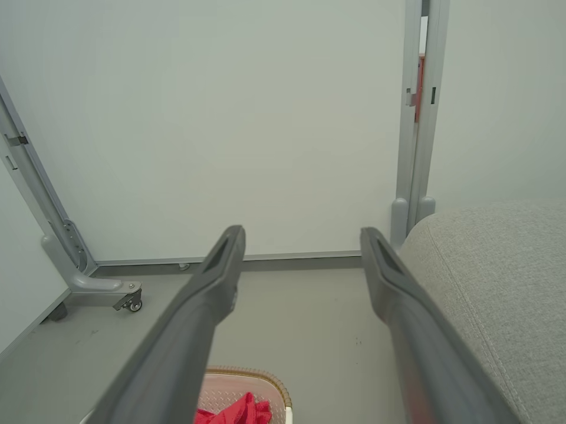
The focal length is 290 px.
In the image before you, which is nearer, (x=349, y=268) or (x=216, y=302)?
(x=216, y=302)

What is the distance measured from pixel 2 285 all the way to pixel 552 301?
988 millimetres

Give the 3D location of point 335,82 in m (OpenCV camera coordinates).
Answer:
(0.116, -0.285, 0.624)

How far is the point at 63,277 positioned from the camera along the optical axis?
0.807 metres

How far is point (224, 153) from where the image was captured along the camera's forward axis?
0.730 m

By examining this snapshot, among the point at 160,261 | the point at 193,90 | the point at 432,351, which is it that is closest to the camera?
the point at 432,351

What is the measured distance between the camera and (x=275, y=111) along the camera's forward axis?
0.668 metres

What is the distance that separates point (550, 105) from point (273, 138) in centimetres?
61.9

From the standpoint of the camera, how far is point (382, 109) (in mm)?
640

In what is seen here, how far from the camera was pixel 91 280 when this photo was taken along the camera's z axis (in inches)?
32.51

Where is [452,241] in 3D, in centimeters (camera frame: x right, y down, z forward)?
(23.6, 4.1, 39.0)

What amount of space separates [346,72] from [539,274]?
508mm

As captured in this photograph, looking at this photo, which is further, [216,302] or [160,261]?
[160,261]

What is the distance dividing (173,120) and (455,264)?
26.06 inches

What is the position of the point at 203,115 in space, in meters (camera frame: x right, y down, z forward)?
(-0.188, -0.230, 0.690)

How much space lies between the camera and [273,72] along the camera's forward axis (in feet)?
2.068

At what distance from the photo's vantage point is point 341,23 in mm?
573

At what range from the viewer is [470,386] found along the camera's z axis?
53 mm

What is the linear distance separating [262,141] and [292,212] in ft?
0.688

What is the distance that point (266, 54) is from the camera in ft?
2.015

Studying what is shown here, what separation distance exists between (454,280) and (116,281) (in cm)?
85.1

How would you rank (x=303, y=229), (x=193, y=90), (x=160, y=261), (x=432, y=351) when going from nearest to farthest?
(x=432, y=351), (x=193, y=90), (x=303, y=229), (x=160, y=261)

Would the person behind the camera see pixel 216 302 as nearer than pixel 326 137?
Yes
